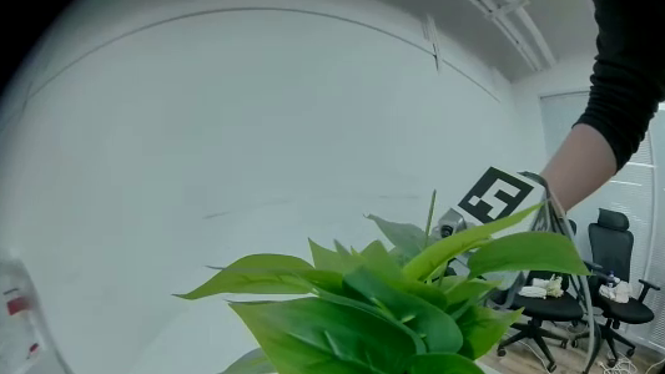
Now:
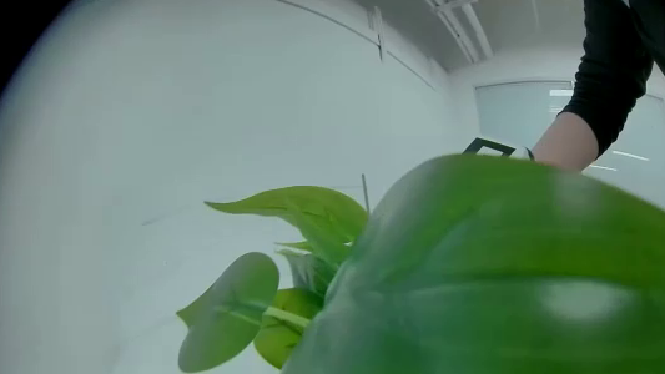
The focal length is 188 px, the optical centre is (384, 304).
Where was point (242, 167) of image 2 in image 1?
[298, 175]
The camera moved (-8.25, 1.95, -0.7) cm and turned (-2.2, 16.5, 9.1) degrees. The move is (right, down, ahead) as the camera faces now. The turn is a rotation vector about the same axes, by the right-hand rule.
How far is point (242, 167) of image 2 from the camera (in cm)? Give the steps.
Same point in image 1: (298, 175)
Lens distortion: too large to triangulate
Estimated depth ≈ 47.8 cm
